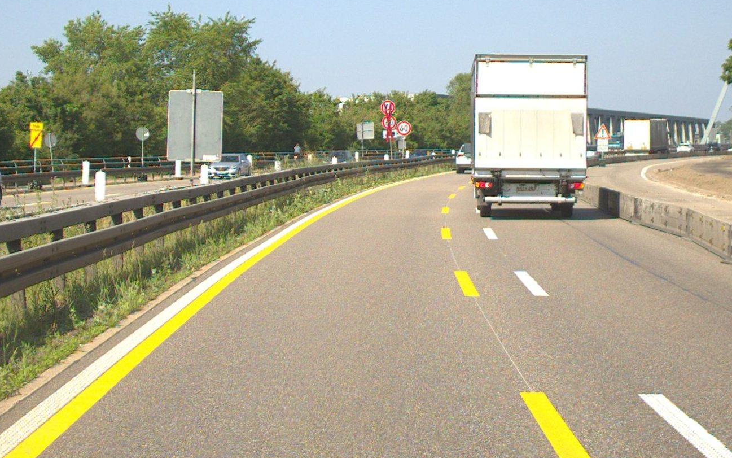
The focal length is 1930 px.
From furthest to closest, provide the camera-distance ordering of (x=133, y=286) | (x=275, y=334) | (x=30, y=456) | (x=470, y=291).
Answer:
(x=470, y=291) > (x=133, y=286) > (x=275, y=334) > (x=30, y=456)

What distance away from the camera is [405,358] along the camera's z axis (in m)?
13.9

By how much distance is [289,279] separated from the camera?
2152 cm

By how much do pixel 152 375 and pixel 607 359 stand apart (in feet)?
10.9

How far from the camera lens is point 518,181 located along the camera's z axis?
39.0 meters

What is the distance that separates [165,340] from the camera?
14.9 metres

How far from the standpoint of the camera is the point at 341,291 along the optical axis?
780 inches

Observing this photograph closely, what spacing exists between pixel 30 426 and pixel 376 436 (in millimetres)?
1893

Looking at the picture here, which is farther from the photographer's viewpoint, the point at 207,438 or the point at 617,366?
the point at 617,366

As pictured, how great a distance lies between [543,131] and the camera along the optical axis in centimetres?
3870

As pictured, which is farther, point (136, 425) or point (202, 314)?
point (202, 314)

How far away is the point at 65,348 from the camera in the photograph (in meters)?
14.2

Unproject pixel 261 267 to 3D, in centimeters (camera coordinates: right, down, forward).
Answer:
(-128, 46, 2349)

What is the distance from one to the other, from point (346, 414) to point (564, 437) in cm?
138

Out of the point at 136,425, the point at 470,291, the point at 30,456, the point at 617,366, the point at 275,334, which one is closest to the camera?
the point at 30,456

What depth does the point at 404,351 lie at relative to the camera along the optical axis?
1430cm

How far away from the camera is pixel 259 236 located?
30015 mm

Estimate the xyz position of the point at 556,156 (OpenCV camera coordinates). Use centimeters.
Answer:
(381, -143, 3868)

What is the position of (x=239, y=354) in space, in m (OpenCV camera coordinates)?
(-0.92, 0.90, 14.02)

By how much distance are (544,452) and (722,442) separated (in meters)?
1.00

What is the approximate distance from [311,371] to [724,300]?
7.29 meters

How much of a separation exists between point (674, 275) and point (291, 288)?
5.29 metres

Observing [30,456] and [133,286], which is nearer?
[30,456]
